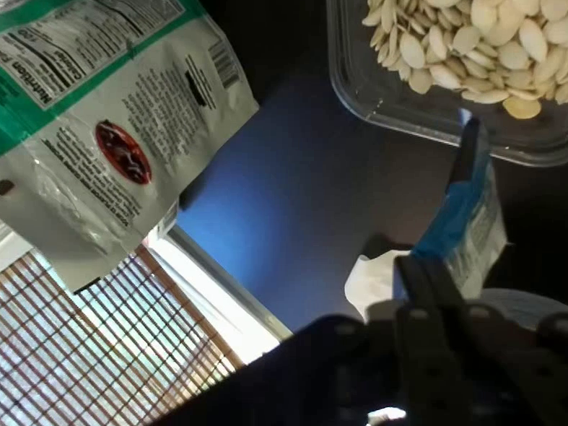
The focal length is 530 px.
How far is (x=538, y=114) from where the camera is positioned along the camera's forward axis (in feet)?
0.84

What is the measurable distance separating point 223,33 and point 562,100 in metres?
0.24

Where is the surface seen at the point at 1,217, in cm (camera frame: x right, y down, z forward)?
(-14.1, 0.3, 27.7)

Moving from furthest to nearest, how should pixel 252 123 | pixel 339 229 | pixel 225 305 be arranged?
pixel 225 305, pixel 339 229, pixel 252 123

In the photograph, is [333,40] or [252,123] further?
[252,123]

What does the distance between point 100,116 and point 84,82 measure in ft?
0.07

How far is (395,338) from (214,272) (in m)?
1.06

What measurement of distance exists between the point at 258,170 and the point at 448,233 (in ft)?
1.12

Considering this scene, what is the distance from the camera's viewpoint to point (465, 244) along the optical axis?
16.9 cm

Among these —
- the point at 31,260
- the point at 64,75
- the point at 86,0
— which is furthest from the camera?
the point at 31,260

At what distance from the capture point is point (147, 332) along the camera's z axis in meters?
1.17

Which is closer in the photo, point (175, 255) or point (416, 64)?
point (416, 64)

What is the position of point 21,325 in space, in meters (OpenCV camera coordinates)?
(-0.496, 0.214, 1.044)

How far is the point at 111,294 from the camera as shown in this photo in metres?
1.14

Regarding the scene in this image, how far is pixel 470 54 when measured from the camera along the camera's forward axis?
249 millimetres

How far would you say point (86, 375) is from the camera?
3.548 feet

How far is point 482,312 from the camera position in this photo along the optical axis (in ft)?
0.41

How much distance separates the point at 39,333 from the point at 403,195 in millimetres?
886

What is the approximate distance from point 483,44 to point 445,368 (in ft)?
0.64

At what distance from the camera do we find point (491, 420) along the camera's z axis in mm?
90

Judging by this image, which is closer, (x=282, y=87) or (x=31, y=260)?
(x=282, y=87)

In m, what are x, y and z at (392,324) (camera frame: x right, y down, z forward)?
(0.027, 0.027, 0.127)

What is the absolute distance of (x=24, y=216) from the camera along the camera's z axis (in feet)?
0.93
